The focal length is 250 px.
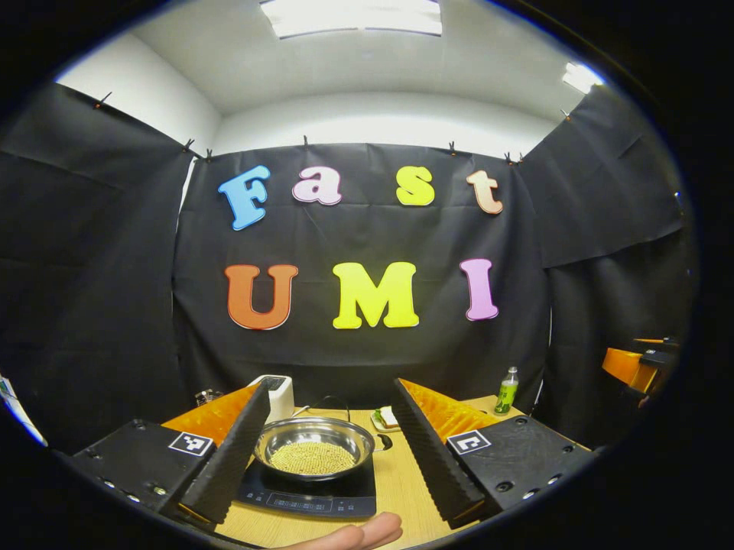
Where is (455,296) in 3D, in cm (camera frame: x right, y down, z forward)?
(36.8, 9.7, 96.6)

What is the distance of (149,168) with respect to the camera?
2.151ft

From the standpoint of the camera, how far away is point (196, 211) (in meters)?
0.915

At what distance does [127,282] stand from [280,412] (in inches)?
31.21

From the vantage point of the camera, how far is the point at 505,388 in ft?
2.139

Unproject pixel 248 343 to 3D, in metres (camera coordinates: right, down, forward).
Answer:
(-0.472, 0.319, 0.873)

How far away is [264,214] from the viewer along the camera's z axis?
975 mm

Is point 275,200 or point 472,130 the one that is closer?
point 275,200

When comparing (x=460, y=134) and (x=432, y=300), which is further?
(x=460, y=134)

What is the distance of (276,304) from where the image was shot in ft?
3.024

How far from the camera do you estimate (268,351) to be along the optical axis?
0.882 meters

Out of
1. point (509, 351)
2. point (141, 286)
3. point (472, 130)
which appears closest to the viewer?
point (141, 286)

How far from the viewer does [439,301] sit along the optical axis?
96.6cm

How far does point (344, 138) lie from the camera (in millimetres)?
1550

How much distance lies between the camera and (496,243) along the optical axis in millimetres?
1015

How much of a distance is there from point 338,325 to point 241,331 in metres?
0.403

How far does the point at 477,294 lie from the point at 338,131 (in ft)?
5.320

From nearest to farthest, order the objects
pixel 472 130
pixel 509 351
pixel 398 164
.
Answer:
pixel 509 351 → pixel 398 164 → pixel 472 130

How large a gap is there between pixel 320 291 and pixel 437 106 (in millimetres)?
1954

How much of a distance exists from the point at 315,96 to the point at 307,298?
221.7 centimetres

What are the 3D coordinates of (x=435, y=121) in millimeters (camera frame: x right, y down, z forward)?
(585, -1354, 1505)

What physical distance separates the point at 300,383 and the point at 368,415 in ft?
1.023
